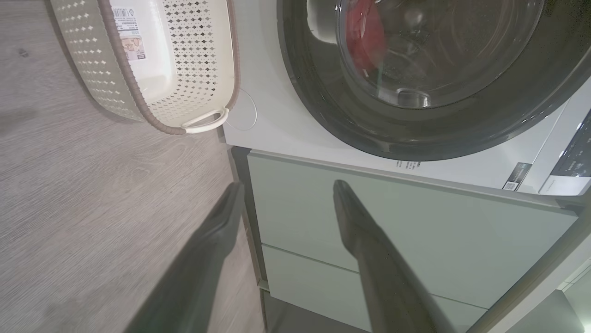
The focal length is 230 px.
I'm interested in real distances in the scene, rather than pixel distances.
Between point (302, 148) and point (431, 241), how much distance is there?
444 mm

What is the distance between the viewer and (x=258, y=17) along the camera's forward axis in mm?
450

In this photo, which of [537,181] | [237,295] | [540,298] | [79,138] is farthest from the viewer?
[237,295]

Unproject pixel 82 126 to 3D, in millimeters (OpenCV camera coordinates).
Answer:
(-363, -82, 371)

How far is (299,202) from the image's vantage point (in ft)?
2.281

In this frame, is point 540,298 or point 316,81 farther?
point 540,298

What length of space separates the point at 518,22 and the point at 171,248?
864 millimetres

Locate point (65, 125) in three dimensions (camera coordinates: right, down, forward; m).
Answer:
(-0.371, -0.079, 0.348)

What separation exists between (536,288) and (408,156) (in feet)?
1.824

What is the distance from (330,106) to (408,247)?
47.9 cm

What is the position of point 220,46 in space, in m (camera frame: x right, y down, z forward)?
(-0.150, -0.255, 0.444)

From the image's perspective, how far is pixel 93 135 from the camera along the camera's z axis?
39.1 cm

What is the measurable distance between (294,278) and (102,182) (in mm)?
753

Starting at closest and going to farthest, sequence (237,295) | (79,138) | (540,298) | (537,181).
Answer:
(79,138)
(537,181)
(540,298)
(237,295)

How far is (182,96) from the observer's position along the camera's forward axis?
0.487m

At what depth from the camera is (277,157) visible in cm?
61.5

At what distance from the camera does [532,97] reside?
356mm

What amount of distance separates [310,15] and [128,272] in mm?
648

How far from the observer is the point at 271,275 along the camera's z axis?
3.184 ft

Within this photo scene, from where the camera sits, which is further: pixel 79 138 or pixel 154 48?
pixel 154 48

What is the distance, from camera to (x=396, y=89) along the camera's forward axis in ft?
1.536

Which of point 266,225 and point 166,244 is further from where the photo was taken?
point 266,225

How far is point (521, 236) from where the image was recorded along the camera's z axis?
1.743ft
